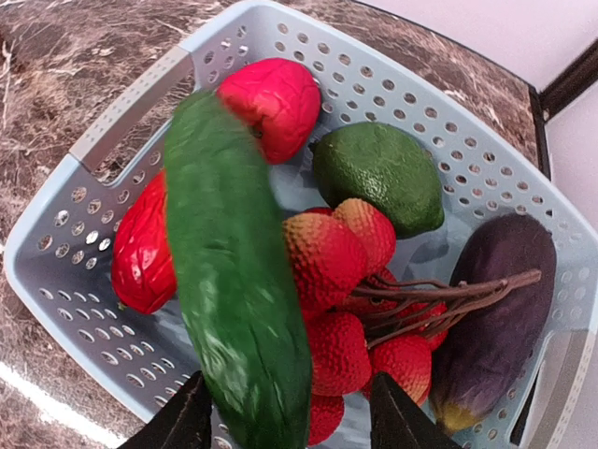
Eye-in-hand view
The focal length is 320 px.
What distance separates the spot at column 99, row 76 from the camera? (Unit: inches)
Around 9.2 in.
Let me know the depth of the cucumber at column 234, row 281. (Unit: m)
I'd say 0.077 m.
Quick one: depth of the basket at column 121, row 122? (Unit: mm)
Estimated at 133 mm.
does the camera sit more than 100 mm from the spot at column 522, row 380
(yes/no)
Yes
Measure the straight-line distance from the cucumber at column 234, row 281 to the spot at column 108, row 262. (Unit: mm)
That's roughly 145 mm.
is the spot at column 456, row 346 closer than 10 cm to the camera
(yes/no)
No
